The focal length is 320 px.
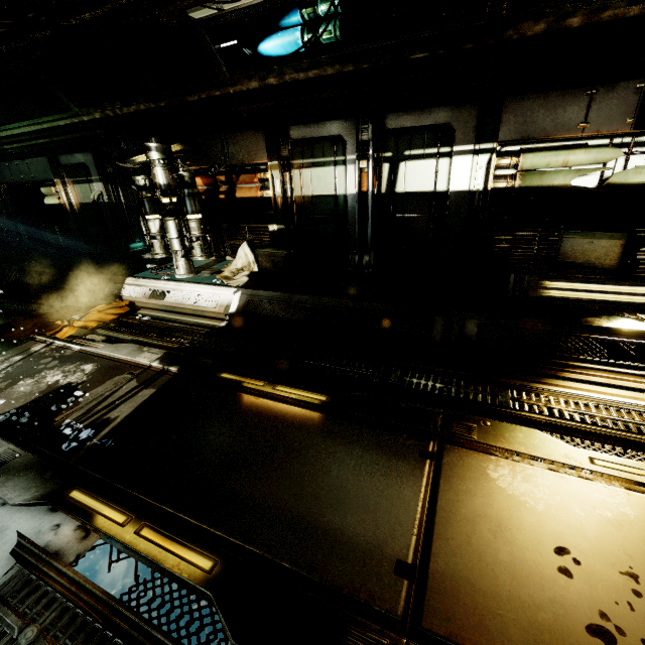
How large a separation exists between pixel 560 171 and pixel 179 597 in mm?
6411

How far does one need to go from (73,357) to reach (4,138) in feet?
23.2

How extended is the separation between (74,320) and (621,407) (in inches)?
292

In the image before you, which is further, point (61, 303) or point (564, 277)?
point (61, 303)

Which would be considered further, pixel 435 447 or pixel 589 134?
pixel 589 134

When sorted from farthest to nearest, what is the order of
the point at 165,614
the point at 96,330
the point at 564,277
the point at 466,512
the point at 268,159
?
the point at 268,159 > the point at 96,330 > the point at 564,277 > the point at 466,512 > the point at 165,614

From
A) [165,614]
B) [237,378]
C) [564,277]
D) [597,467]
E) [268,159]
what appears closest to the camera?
[165,614]

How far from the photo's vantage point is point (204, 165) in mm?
7074

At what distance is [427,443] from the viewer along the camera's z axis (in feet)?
9.11

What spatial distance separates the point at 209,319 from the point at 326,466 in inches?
148

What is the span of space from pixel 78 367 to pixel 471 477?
4.79 m

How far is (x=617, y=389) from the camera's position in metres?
3.32

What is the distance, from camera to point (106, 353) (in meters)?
4.55

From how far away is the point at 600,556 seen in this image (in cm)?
191

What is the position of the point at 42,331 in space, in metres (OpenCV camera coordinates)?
(-4.57, 0.14, 5.27)

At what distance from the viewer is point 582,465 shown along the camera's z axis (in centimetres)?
245

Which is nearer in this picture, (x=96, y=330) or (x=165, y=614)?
(x=165, y=614)

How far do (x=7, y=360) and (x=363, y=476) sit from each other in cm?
526

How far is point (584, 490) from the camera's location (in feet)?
7.58

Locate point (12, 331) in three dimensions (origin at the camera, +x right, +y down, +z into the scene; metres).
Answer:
(-5.20, 0.14, 5.41)

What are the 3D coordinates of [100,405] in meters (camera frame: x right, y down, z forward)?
(-2.41, 0.90, 3.50)

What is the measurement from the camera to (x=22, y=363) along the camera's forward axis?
447cm

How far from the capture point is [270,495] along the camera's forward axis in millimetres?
2396
